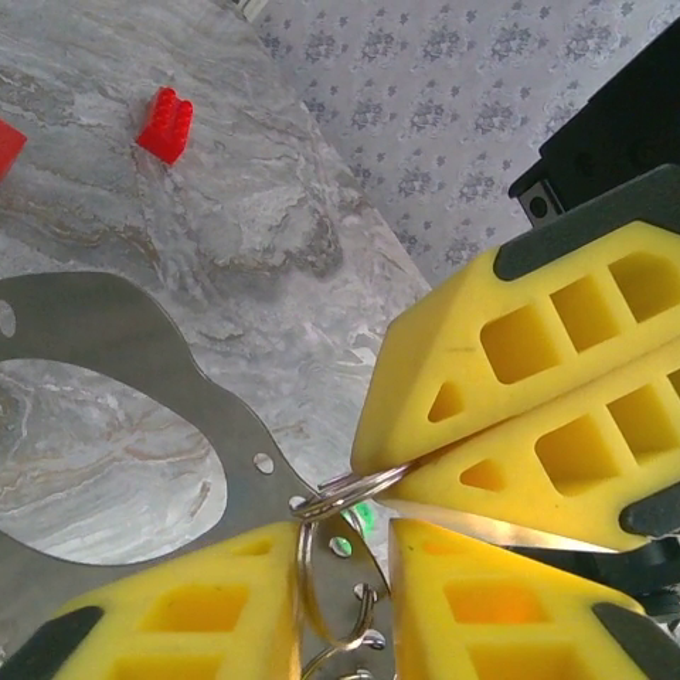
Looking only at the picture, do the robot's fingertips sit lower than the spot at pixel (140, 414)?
yes

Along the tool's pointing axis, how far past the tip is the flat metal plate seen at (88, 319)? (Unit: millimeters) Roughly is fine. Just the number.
217

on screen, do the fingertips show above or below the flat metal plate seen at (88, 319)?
below

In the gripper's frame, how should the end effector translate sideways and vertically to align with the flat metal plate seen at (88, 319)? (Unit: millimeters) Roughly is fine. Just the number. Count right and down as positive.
-143, 52

